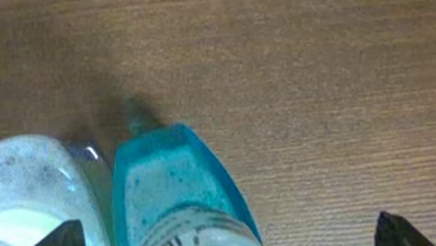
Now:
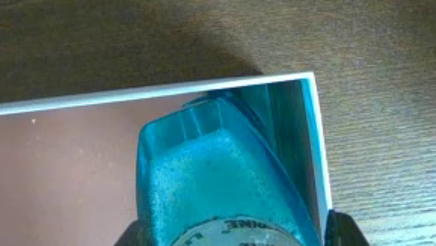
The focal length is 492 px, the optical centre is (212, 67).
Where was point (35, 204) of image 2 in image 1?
out of view
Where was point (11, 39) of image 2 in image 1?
out of view
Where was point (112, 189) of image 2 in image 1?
out of view
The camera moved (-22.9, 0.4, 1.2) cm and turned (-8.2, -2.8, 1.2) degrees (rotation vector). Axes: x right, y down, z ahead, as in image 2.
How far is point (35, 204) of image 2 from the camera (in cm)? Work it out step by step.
Same point in image 1: out of view, so can't triangulate
Depth: about 23.9 cm
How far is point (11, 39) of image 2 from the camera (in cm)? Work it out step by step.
Same point in image 1: out of view, so can't triangulate
Depth: about 24.0 cm
